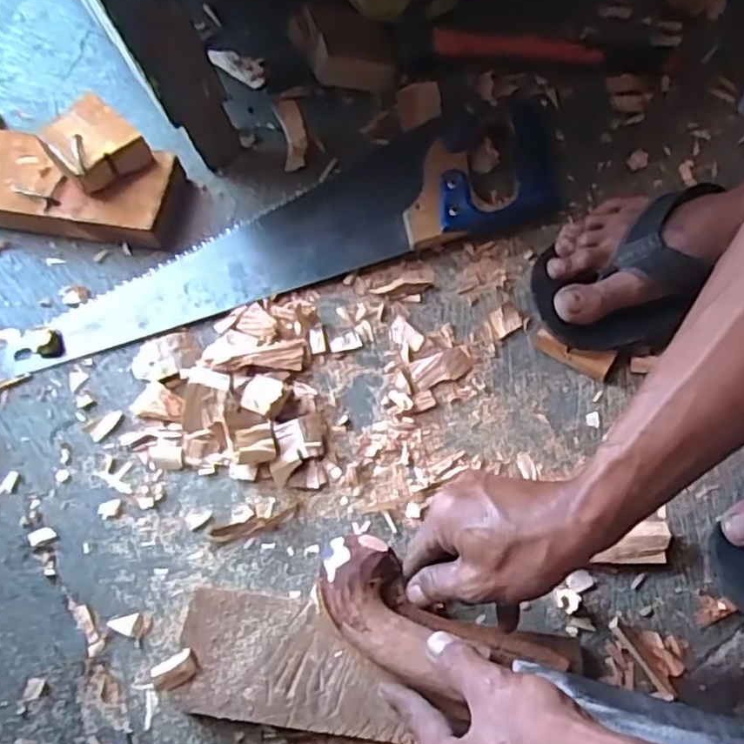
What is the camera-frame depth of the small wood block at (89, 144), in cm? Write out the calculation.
Opposite edges: (72, 104), (131, 176)
Actual size across the line of sight ≈ 7.7 cm
Size in pixels = √((131 - 72)² + (176 - 104)²) = 93 px
Focal length ≈ 690 px
Depth = focal length × actual size / size in pixels = 690 × 7.7 / 93 = 57.1 cm
